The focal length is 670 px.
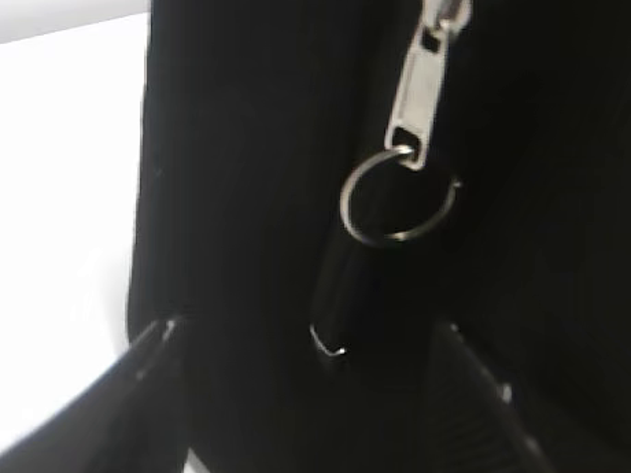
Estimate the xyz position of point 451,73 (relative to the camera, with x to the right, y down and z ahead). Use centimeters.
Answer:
(2.3, -2.7, 11.2)

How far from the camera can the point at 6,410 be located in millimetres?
208

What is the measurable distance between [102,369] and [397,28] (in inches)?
6.17

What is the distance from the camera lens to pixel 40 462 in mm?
75

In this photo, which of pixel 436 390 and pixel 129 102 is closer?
pixel 436 390

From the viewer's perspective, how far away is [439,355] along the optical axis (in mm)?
112

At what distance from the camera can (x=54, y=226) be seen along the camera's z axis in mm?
262

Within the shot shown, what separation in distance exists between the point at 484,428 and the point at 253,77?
74mm

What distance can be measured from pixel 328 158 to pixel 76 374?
131 mm

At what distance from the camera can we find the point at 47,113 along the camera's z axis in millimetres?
312

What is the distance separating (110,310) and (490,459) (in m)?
0.174

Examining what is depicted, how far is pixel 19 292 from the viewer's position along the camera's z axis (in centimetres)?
23.9

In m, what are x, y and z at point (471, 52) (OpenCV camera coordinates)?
(0.025, -0.029, 0.107)

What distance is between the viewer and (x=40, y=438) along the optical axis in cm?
8.1

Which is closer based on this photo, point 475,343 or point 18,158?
point 475,343

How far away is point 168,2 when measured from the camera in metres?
0.125

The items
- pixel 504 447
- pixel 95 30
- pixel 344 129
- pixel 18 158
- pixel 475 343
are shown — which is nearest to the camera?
pixel 504 447
